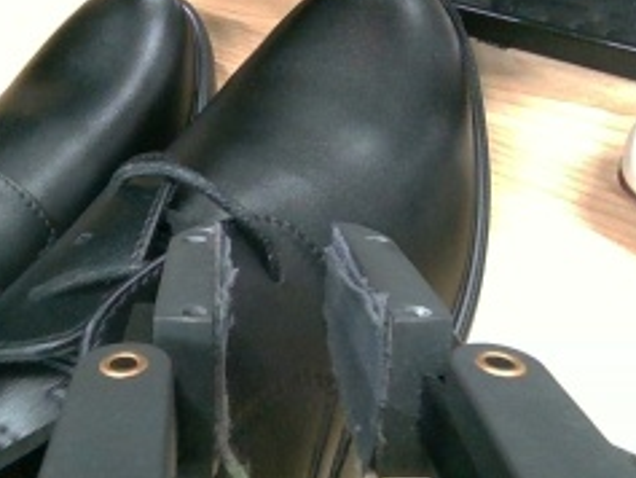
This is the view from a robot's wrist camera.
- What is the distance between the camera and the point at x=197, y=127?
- That's 16.9 centimeters.
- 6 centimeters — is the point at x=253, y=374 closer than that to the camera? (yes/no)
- No
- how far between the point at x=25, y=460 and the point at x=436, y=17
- I get 18.3 centimeters.
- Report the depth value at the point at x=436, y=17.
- 20.0 centimeters or so.
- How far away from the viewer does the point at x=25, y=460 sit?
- Around 6.3 centimeters.
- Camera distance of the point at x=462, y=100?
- Depth: 19.0 centimeters.
